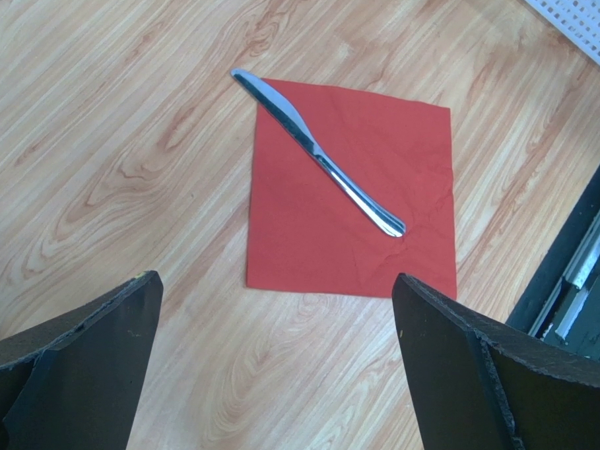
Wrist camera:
Input: Distance of the knife at 316,153 from the lens, in centimetres?
Output: 41.2
Input: hey which is further back, the surface at 577,425 or the paper napkin at 316,247
Output: paper napkin at 316,247
Input: Distance of the surface at 224,161 from camera < 20 cm? Reply YES or NO.
Output: NO
